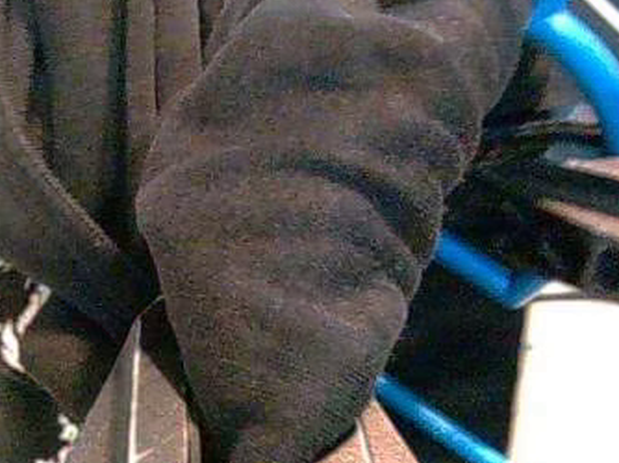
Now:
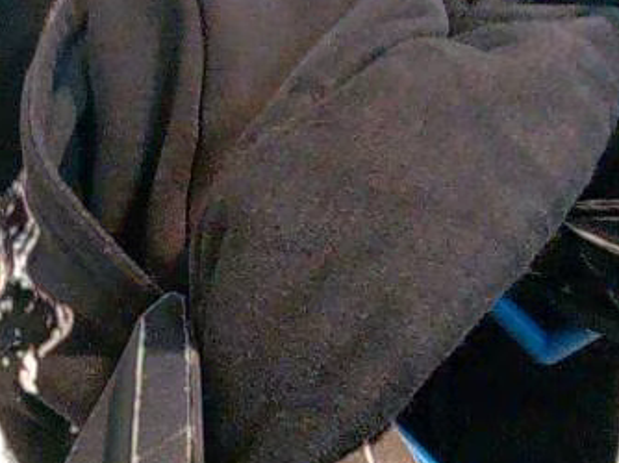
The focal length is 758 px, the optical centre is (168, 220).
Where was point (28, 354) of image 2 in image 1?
moved
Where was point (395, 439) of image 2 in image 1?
on the gripper
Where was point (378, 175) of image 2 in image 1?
moved
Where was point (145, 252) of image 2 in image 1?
moved
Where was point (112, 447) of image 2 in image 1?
on the gripper
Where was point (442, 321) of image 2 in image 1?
on the gripper
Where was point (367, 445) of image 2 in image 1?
on the gripper
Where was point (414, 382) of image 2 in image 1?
on the gripper
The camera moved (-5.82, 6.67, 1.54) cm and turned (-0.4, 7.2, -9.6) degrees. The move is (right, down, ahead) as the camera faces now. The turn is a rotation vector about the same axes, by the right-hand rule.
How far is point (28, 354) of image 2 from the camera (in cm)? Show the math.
Same point in image 1: it moved, so can't triangulate
Estimated depth ~ 12.8 cm
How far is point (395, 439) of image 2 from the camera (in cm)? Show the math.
Same point in image 1: it moves with the camera, so can't triangulate
Estimated depth ~ 7.2 cm
